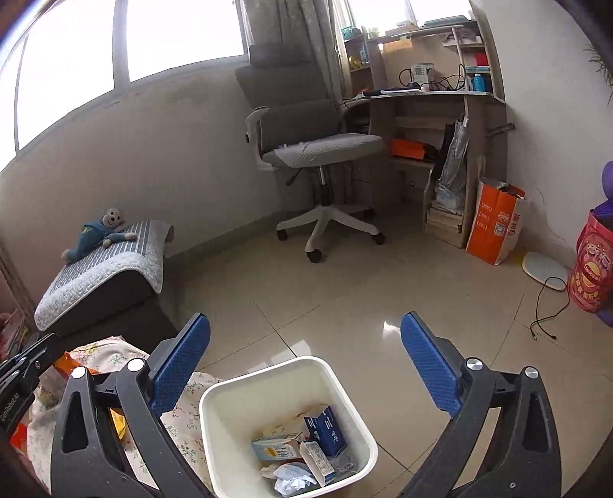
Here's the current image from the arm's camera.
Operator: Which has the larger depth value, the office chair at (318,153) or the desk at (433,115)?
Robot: desk
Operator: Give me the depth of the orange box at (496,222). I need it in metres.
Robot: 0.715
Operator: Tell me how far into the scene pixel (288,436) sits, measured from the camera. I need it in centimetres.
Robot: 35.8
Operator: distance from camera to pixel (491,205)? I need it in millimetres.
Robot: 716
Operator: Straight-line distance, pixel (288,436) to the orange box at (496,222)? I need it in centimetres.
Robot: 99.0
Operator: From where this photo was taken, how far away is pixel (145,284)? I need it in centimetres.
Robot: 57.0
